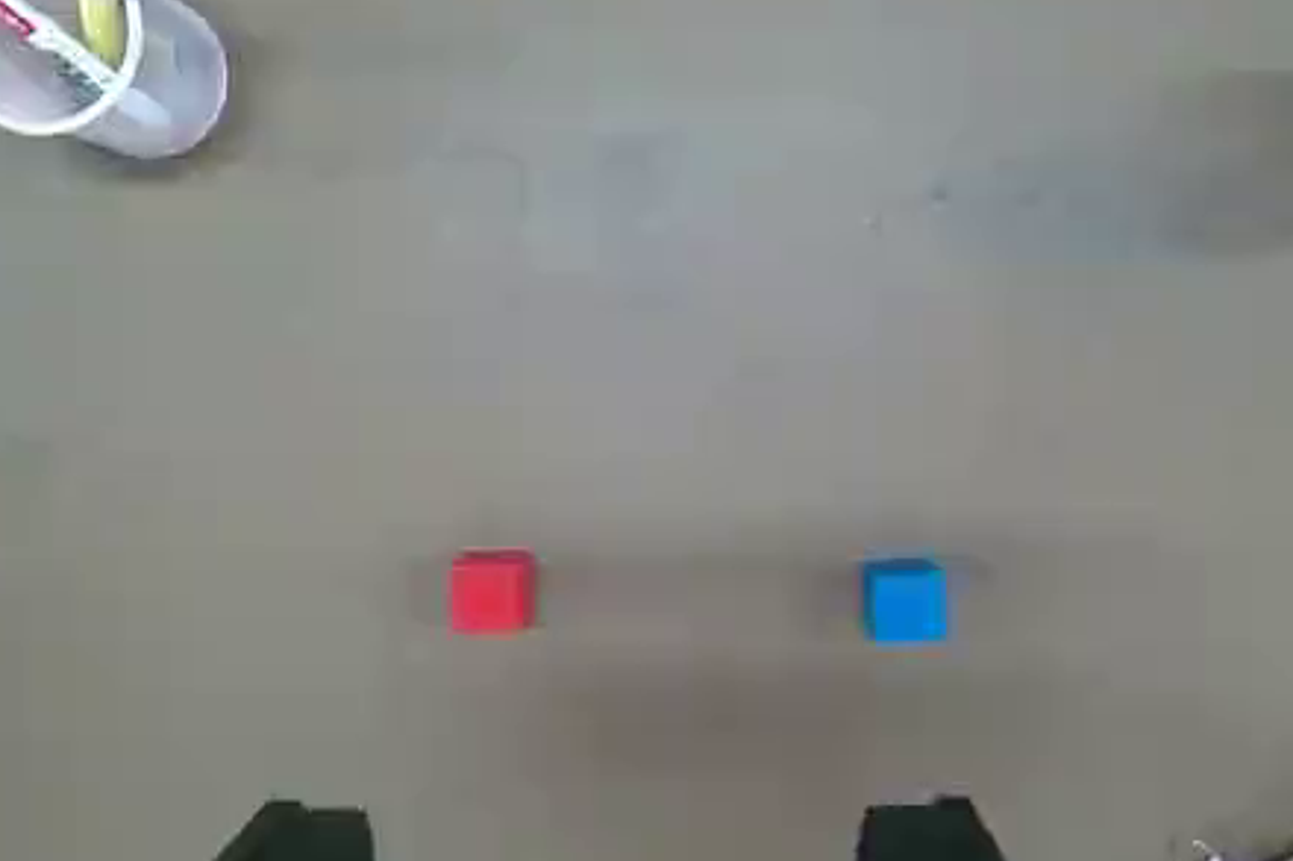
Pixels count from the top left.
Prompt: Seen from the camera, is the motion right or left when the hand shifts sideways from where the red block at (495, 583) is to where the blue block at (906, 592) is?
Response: Right.

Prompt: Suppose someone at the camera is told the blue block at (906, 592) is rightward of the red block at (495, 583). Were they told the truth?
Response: Yes.

